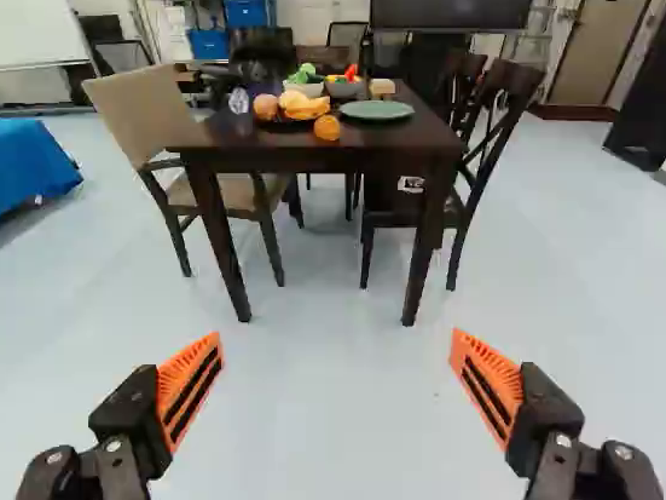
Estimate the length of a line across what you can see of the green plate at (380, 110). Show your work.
Real size ≈ 25.0 cm
Edges: (340, 110), (413, 110)
Size in the image = 413 - 340 = 73 px
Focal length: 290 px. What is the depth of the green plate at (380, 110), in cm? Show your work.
Depth = focal length * real size / size in the image = 290 * 25.0 / 73 = 99.3 cm
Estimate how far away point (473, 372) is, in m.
0.152
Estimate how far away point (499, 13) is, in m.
2.828
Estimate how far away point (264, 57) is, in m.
3.048
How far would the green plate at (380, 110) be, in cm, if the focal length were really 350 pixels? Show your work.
Depth = focal length * real size / size in the image = 350 * 25.0 / 73 = 119.9 cm
